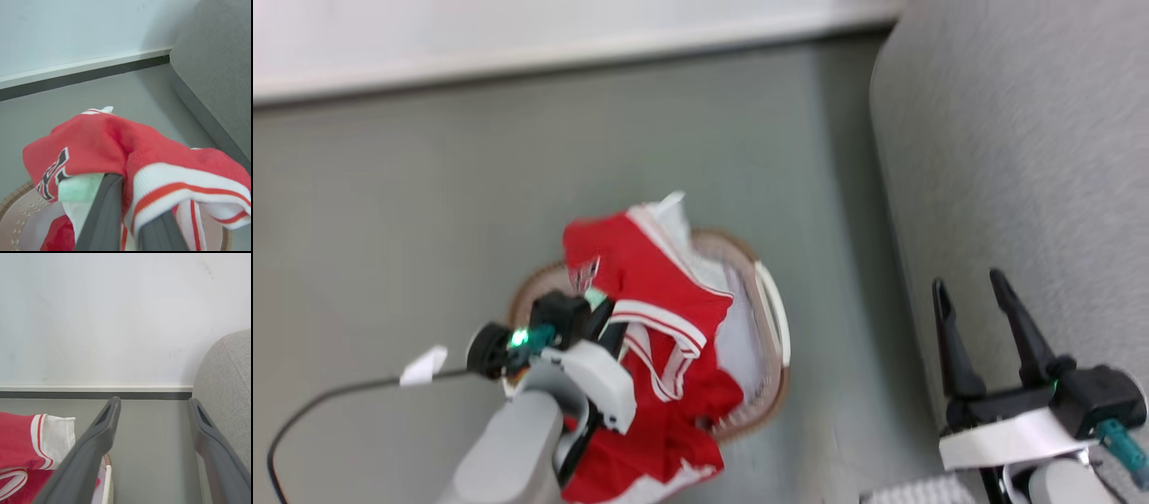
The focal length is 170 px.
Q: Depth reading at the spot at 250,358, in cm? Roughly is fine. Say it as you would aloud.
A: Twenty-four centimetres
Q: Please estimate how far the spot at 224,355 lies from the spot at 17,395. Report lengths in cm. Roughly is fine. Say it as you would aloud.
A: Eighty centimetres
Q: Estimate how far from the lens the spot at 224,355 is. Report lengths in cm. Roughly is fine. Say it as you would aloud.
A: Twenty-nine centimetres
